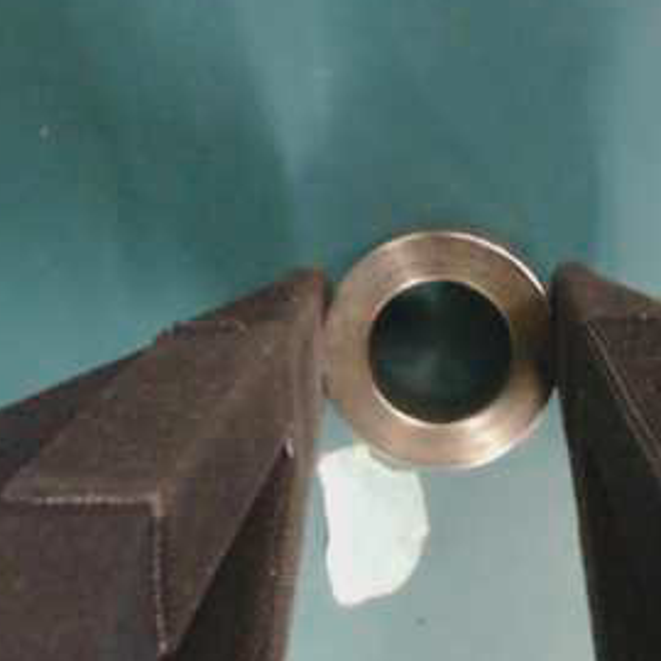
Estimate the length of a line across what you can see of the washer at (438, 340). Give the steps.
Real span ≈ 2.6 cm
Edges: (438, 231), (438, 466)
Span in the image = 466 - 231 = 235 px
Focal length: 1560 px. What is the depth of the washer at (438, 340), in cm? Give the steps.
Distance = focal length × real span / span in the image = 1560 × 2.6 / 235 = 17.3 cm
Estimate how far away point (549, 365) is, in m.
0.172
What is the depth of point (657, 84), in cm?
16.4
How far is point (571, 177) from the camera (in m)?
0.165
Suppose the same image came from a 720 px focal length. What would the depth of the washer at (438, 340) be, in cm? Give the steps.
Distance = focal length × real span / span in the image = 720 × 2.6 / 235 = 8.0 cm
